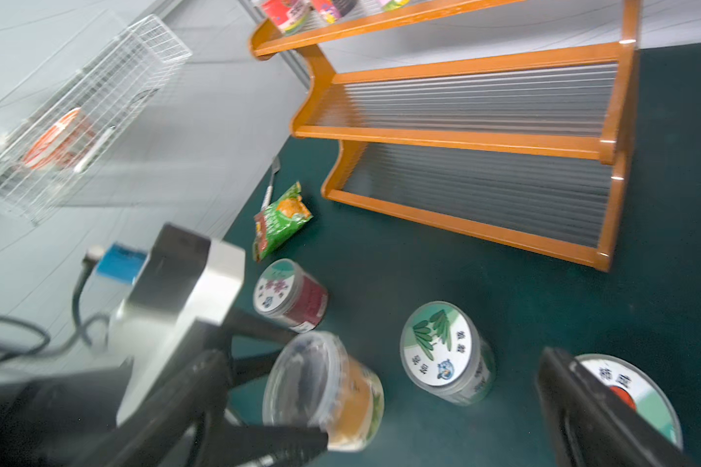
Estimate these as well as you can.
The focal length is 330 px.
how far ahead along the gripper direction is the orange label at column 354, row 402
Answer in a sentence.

The along-axis distance from the fingertips to the orange label at column 354, row 402 works out to 77mm.

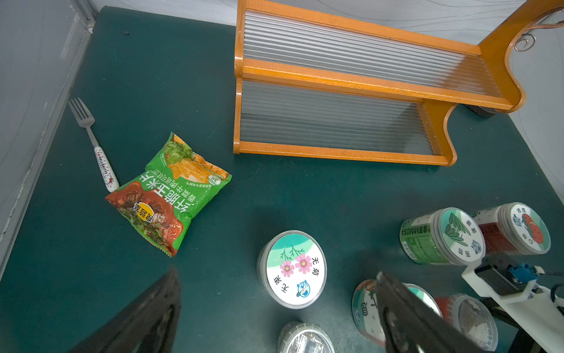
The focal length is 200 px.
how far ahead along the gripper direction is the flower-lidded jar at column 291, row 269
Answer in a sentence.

The along-axis distance from the fingertips to the flower-lidded jar at column 291, row 269 works out to 103mm.

